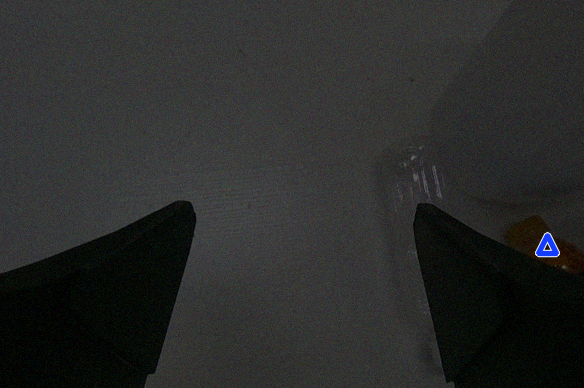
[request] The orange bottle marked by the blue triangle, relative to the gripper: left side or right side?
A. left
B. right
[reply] B. right
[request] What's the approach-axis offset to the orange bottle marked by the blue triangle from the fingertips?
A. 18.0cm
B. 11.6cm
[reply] B. 11.6cm
